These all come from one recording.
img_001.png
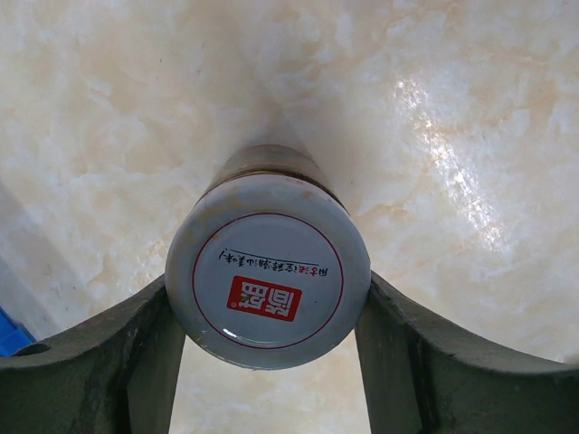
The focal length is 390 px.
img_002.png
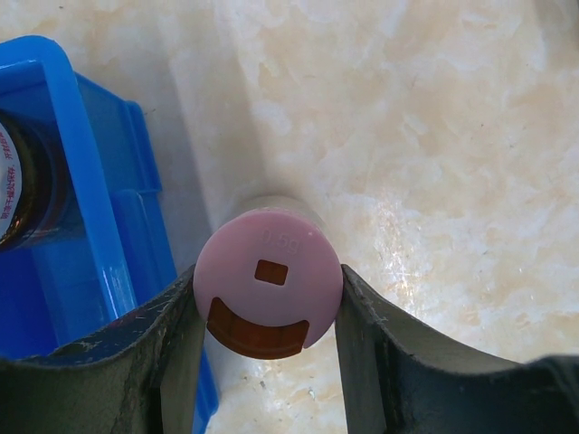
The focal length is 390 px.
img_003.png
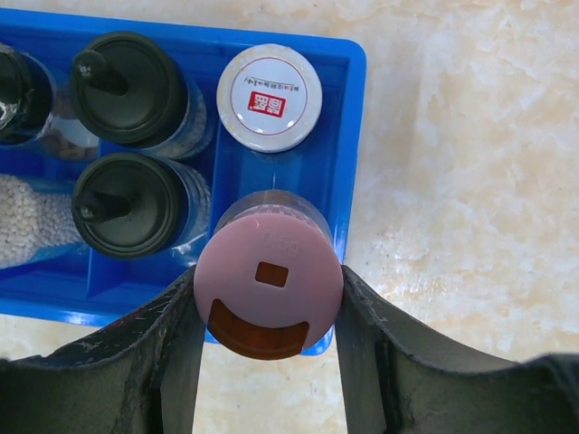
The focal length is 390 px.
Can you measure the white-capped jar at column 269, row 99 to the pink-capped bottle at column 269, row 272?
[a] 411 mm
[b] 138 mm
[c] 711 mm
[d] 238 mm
[b]

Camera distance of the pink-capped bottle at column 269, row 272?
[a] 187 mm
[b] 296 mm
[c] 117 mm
[c]

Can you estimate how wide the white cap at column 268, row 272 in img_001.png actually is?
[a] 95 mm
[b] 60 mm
[b]

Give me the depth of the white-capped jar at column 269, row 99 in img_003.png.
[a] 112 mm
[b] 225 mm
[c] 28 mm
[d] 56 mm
[b]

